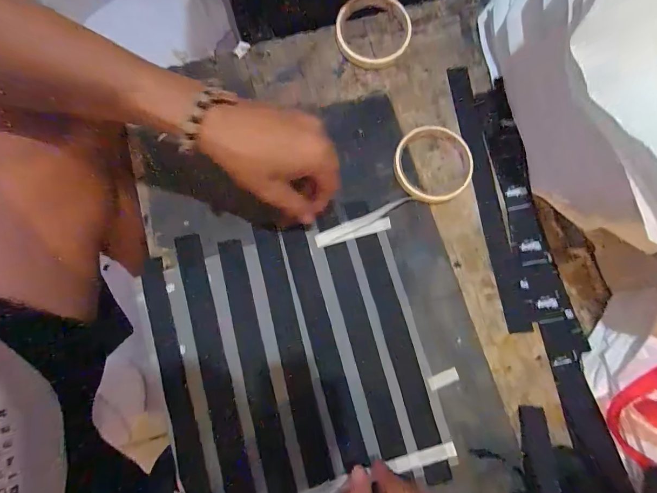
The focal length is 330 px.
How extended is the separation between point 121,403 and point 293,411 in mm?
503

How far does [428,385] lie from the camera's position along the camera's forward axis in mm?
329

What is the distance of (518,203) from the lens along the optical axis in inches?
14.39

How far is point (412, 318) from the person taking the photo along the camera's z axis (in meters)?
0.35

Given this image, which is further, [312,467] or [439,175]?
[439,175]

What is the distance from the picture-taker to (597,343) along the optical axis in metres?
0.34

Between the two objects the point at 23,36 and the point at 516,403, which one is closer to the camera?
the point at 23,36

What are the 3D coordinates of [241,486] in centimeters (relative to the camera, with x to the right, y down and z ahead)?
(-8.1, 22.3, 30.5)

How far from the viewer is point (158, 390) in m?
0.68

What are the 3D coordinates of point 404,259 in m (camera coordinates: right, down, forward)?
(0.085, 0.014, 0.363)

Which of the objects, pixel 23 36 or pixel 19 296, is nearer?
pixel 23 36

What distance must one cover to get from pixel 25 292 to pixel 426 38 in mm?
545

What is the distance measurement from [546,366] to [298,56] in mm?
439

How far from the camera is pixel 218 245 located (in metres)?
0.35

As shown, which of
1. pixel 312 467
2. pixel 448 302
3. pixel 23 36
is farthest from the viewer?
pixel 448 302

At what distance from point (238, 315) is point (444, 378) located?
223 millimetres

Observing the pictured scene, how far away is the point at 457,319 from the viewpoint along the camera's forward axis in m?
0.35

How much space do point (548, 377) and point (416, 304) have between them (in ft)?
0.49

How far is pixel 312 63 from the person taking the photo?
1.270ft

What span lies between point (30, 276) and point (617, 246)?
634 mm

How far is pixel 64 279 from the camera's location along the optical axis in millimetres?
371

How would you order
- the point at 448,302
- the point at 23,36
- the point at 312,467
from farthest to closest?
the point at 448,302, the point at 312,467, the point at 23,36

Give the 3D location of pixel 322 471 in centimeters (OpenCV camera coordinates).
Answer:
(-0.5, 21.2, 31.0)
